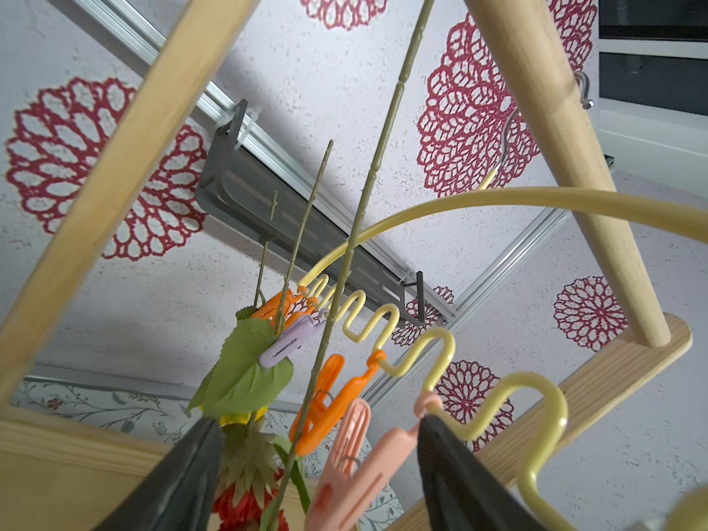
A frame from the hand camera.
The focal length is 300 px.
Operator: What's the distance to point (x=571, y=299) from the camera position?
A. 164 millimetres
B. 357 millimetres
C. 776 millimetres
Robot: C
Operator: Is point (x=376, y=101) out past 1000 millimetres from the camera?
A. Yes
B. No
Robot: B
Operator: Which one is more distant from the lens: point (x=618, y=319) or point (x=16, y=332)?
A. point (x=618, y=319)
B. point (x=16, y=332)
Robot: A
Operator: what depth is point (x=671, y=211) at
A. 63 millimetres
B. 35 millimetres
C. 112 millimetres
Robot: C
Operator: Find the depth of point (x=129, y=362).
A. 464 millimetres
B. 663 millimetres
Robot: A
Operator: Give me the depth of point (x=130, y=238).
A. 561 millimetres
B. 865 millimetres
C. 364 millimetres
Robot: C
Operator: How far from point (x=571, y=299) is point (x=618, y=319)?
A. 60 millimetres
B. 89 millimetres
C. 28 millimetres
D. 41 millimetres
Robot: B
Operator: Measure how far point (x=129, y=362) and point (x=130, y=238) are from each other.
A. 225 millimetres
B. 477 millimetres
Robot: A
